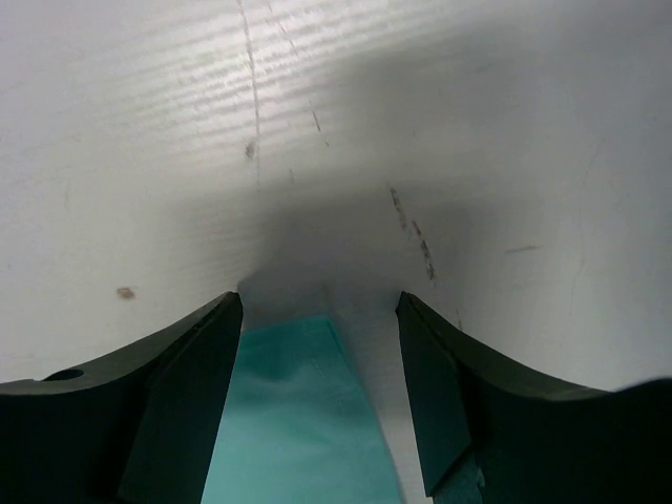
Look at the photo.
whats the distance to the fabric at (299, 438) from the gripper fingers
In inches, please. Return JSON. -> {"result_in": 3}
